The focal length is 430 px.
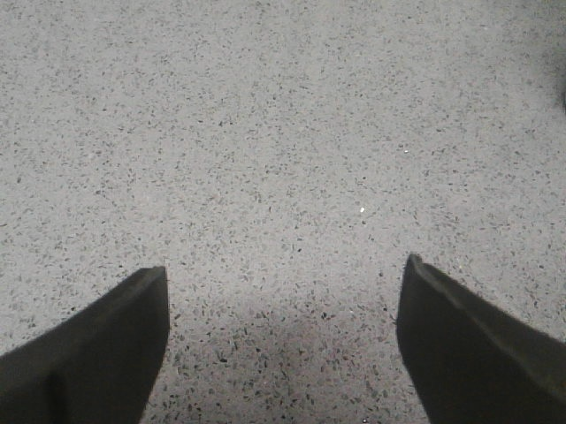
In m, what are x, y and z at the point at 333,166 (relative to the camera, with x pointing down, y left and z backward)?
(-0.017, -0.033, -0.281)

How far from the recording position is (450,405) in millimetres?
91

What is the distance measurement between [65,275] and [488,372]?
0.724 ft

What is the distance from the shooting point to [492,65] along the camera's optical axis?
13.30 inches

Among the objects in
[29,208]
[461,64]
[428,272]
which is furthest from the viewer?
[461,64]

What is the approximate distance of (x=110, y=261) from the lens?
0.790 feet

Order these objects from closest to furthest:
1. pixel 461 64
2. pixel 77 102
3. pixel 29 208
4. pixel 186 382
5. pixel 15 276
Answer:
pixel 186 382
pixel 15 276
pixel 29 208
pixel 77 102
pixel 461 64

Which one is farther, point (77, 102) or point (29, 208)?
point (77, 102)

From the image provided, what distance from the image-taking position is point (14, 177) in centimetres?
26.5

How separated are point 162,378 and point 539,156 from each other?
271mm

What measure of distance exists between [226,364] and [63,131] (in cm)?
18.2

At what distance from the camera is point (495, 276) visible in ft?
0.819

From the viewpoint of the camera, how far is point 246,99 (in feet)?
1.004

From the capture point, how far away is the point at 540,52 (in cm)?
34.9

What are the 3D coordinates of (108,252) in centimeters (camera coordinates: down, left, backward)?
(3.3, 9.8, -24.3)

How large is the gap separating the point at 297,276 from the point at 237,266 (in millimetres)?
34

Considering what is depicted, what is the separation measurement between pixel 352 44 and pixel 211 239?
0.637ft

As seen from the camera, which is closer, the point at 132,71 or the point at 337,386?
the point at 337,386

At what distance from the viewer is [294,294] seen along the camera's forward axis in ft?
0.779

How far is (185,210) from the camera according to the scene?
259 millimetres

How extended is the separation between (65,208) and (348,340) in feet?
0.580

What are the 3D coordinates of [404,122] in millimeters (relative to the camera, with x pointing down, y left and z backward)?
(-49, -84, -304)

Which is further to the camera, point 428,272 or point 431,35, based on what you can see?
point 431,35
